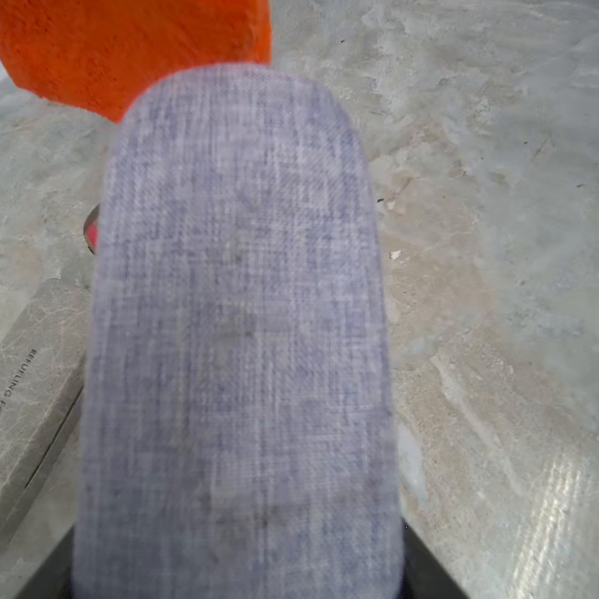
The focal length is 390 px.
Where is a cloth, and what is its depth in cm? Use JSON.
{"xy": [240, 507], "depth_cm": 6.3}
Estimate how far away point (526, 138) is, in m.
0.30
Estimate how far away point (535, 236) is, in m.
0.27
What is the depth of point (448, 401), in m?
0.23
